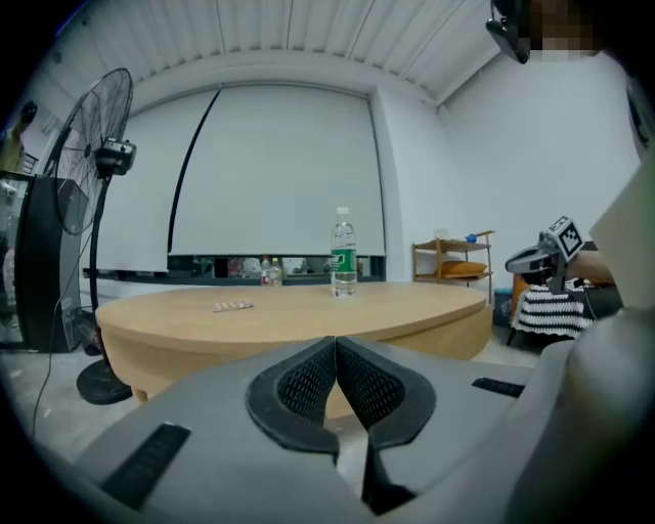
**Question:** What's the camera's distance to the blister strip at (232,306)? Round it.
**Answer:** 10 in

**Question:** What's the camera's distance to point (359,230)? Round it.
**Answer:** 48 in

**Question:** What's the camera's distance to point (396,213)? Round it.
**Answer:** 45 in

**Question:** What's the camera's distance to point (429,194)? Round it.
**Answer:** 46 in

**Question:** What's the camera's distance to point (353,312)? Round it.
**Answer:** 10 in

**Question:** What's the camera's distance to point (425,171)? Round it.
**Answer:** 47 in

